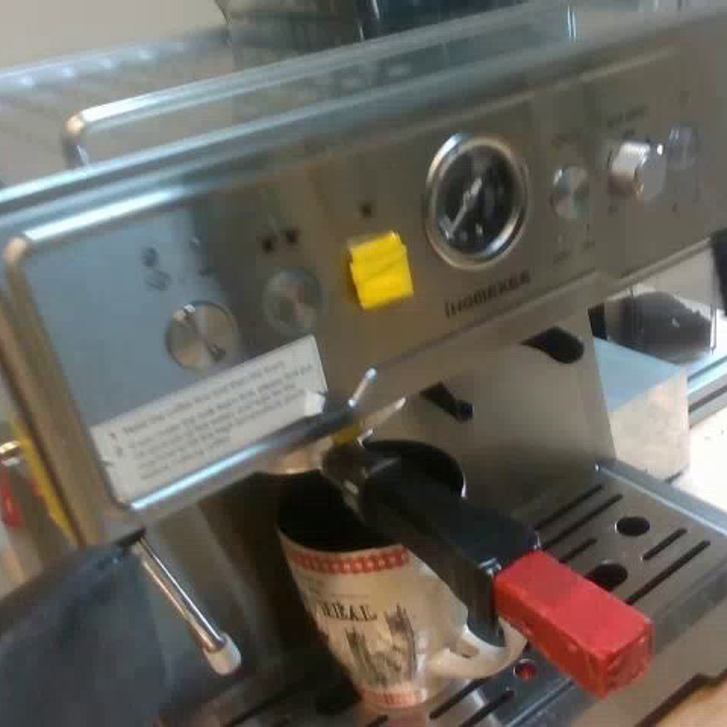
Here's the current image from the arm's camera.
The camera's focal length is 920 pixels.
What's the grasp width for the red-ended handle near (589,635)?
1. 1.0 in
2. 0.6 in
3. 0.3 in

1

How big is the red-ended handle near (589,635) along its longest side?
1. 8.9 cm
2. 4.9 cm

2

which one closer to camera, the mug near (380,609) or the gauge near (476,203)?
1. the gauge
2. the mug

1

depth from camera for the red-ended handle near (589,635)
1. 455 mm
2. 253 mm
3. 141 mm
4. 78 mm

2

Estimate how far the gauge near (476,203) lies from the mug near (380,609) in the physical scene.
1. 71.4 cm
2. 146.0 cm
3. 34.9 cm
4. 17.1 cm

4

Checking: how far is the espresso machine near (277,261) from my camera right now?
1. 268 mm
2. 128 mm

1

